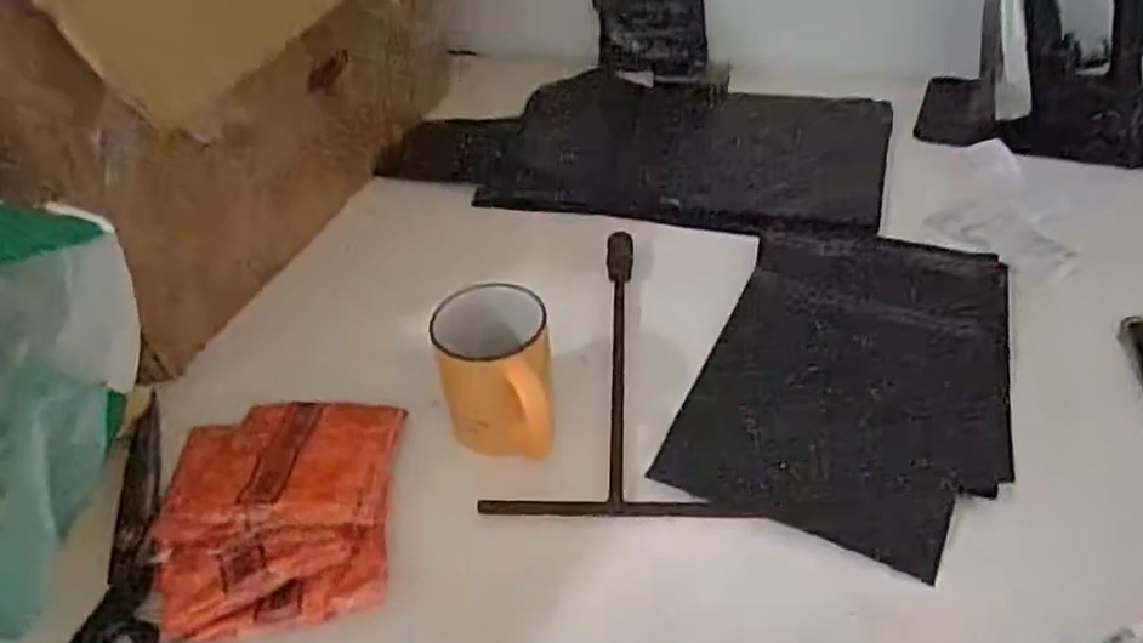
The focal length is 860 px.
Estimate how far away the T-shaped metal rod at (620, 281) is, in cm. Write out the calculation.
Endpoints: (477, 512), (762, 512)
Real size ~ 22.0 cm
Size in the image = 762 - 477 = 285 px
Depth = focal length * real size / size in the image = 860 * 22.0 / 285 = 66.4 cm
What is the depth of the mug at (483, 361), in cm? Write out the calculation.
Endpoints: (493, 282), (493, 456)
Real size ~ 11.7 cm
Size in the image = 456 - 282 = 174 px
Depth = focal length * real size / size in the image = 860 * 11.7 / 174 = 57.8 cm
